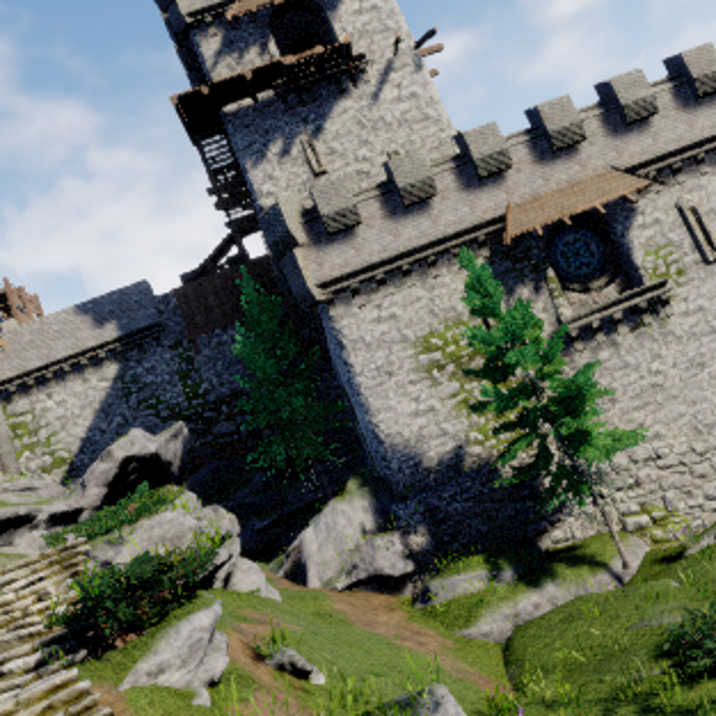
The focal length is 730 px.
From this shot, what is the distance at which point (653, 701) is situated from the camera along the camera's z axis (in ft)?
47.4

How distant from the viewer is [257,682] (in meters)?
12.7

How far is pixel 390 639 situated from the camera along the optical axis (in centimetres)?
1932

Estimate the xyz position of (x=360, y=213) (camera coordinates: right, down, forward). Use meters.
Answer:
(0.09, -5.32, 26.35)

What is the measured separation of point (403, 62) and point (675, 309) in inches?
672

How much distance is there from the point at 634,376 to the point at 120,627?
1998cm

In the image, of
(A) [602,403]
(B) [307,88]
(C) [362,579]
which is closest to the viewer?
(C) [362,579]

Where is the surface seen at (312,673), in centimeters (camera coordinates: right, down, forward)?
(-84, 581, 1397)

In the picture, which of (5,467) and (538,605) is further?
(5,467)

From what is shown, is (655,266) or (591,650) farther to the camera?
(655,266)

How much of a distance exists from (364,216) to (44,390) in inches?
879

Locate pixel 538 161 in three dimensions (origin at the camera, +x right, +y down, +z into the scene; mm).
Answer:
(6786, -7453, 27040)

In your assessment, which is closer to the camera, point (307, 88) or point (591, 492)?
point (591, 492)

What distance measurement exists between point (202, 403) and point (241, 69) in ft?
56.3

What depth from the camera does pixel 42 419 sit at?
3912cm

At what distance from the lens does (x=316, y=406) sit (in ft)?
110

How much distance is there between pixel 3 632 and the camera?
1262 centimetres

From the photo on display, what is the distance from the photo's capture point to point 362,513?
25.5m

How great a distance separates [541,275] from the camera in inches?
1055

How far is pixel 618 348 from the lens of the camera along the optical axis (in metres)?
26.4

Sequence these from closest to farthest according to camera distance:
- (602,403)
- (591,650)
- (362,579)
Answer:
(591,650)
(362,579)
(602,403)

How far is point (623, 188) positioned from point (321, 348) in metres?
15.4

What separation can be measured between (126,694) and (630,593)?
13.8 metres
